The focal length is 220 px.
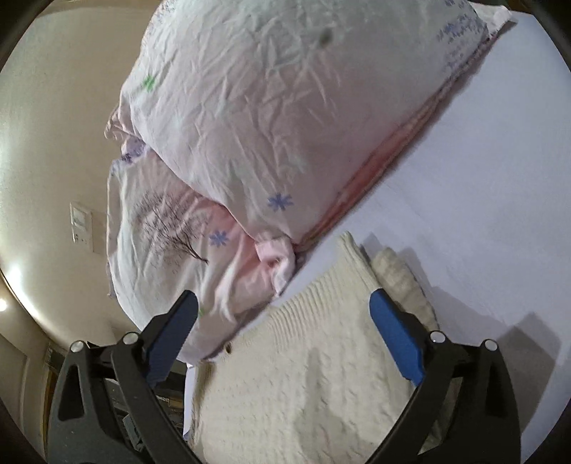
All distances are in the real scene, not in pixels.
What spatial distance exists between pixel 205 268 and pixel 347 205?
0.222 meters

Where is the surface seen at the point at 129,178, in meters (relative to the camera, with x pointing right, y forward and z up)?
(-0.243, 0.278, 0.089)

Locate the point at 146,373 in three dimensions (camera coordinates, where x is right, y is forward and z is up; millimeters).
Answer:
(-47, 54, -49)

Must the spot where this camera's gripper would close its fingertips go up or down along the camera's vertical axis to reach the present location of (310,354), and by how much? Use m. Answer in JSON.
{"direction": "down", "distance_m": 0.062}

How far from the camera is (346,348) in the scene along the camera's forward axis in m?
0.131

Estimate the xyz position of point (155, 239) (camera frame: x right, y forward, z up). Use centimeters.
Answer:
(-20.0, 30.4, -0.8)

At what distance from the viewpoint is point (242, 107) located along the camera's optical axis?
176mm

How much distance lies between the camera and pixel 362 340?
0.405 feet

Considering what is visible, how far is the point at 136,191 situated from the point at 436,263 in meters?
0.374

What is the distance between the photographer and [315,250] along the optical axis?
217 millimetres

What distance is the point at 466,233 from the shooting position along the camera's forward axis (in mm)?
92

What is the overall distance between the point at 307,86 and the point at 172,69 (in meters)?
0.141

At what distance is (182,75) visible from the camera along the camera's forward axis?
158 mm

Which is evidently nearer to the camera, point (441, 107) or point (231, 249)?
point (441, 107)

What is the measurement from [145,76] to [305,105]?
201mm

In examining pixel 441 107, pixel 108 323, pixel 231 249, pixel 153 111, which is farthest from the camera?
pixel 108 323

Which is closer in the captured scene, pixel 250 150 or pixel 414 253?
pixel 414 253

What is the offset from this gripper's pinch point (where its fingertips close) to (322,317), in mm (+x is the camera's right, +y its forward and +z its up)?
(32, 38, -31)

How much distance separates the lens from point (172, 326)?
0.262 ft

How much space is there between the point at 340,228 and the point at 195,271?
0.229 meters

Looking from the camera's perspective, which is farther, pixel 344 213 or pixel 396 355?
pixel 344 213

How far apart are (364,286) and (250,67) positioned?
19.8cm

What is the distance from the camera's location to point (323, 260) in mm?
202

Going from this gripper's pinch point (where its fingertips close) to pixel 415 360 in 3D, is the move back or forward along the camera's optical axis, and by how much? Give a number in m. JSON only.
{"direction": "back", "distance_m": 0.072}

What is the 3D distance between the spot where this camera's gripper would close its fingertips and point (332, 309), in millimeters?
54

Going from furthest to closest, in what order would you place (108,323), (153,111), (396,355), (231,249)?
(108,323) > (231,249) > (153,111) > (396,355)

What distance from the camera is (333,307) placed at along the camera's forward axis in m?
0.161
